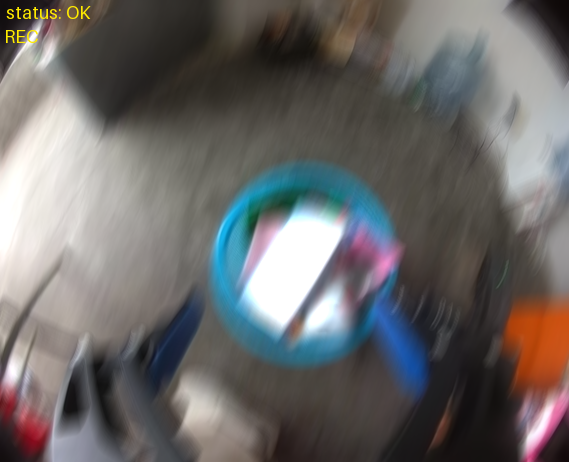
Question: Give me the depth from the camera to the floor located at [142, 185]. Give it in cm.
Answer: 46.6 centimeters

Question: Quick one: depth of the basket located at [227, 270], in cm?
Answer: 28.2 centimeters

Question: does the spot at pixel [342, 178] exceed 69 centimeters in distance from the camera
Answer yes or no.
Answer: no

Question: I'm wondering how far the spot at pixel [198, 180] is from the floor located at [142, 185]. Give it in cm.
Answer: 16.0 centimeters

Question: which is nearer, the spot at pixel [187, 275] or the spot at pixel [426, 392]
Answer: the spot at pixel [426, 392]

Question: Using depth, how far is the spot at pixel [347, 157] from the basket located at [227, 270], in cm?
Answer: 45.8 centimeters

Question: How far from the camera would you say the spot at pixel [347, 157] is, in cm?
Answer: 55.7 centimeters

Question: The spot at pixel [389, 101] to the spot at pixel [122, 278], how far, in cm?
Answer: 104.8 centimeters

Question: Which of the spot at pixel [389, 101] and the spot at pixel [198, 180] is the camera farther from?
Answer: the spot at pixel [389, 101]

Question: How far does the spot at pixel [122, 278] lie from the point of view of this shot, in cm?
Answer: 41.6 centimeters

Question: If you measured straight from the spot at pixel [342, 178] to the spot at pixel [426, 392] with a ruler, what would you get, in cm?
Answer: 54.8 centimeters

